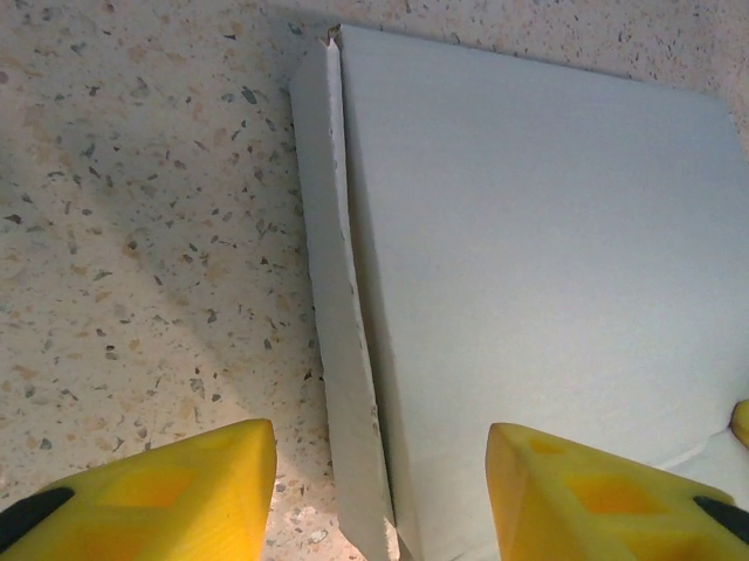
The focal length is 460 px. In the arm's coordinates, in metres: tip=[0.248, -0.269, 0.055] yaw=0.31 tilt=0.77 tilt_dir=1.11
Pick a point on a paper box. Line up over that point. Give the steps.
Paper box: at (529, 227)
Where the gripper would land: (295, 406)
Error right in the picture ≈ 0.055 m
Error up in the picture ≈ 0.052 m
Picture right, in the arm's axes = (cos(yaw), sin(yaw)) = (cos(0.31), sin(0.31)) = (0.952, 0.305)
Picture up, in the arm's axes = (-sin(yaw), cos(yaw)) = (-0.305, 0.952)
Move = error right × picture right + error up × picture up = 0.055 × (0.952, 0.305) + 0.052 × (-0.305, 0.952) = (0.036, 0.066) m
Target = tip + move = (0.248, -0.269) + (0.036, 0.066) = (0.284, -0.203) m
Length of the move = √(0.036² + 0.066²) = 0.075 m
Lined up before moving (within 0.02 m)? 0.075 ≥ 0.02, so no
